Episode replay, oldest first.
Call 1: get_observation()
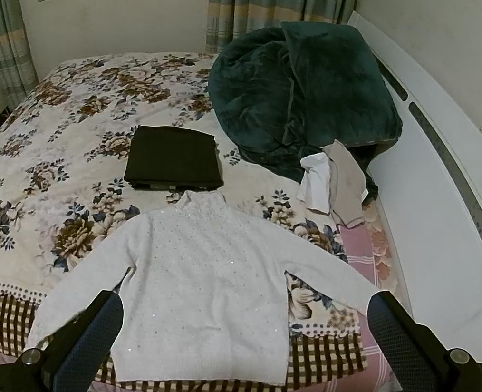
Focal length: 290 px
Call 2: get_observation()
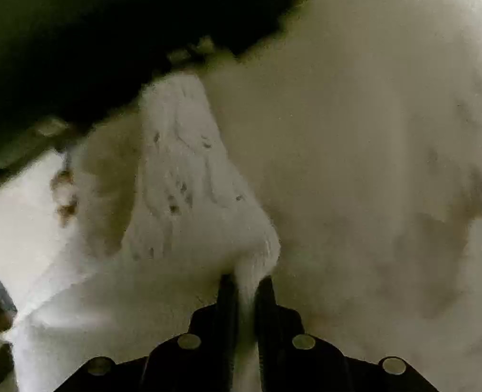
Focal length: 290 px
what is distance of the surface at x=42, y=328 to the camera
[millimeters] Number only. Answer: 116
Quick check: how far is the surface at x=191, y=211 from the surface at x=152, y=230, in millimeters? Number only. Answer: 18
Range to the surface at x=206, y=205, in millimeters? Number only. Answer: 107
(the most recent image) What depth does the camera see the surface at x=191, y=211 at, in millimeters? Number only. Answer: 108
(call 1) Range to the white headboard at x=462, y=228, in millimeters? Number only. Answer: 606
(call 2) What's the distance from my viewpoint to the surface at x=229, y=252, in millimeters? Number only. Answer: 103
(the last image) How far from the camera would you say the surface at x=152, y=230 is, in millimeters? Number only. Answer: 110
